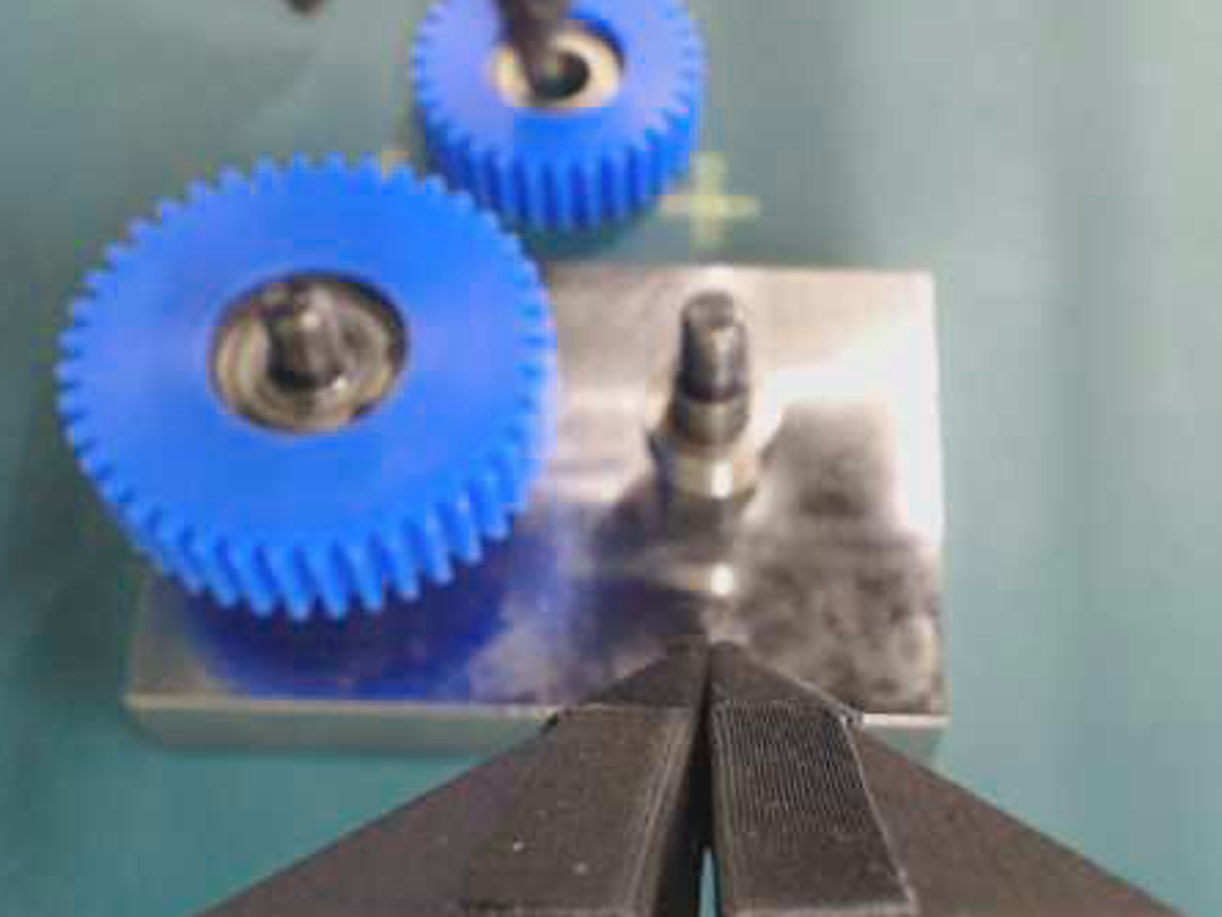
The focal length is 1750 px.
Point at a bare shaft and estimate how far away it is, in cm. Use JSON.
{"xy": [709, 358], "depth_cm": 26.9}
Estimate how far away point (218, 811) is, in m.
0.32
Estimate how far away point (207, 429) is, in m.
0.27
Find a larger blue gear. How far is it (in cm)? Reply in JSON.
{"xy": [311, 388], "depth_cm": 28.0}
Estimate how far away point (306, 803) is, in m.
0.32
